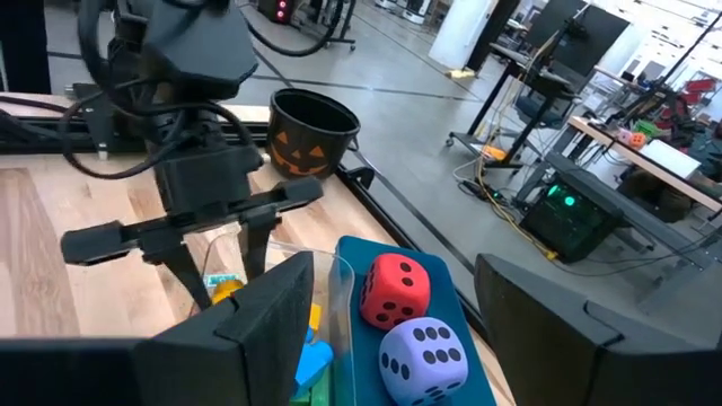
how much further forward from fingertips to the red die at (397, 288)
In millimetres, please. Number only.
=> 324
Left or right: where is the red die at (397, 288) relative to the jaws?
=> right
